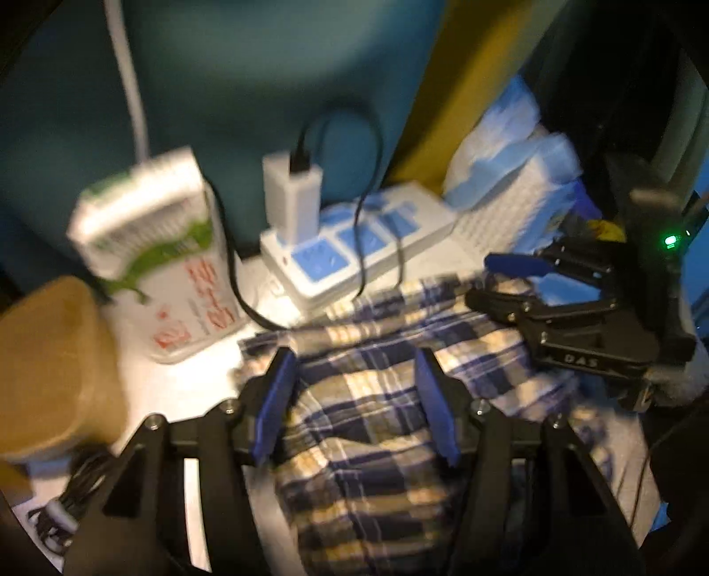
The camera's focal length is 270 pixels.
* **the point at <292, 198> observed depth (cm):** 16.4
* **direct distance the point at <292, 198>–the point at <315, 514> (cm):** 17.5
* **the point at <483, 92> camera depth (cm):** 16.0
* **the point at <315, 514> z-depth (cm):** 8.6
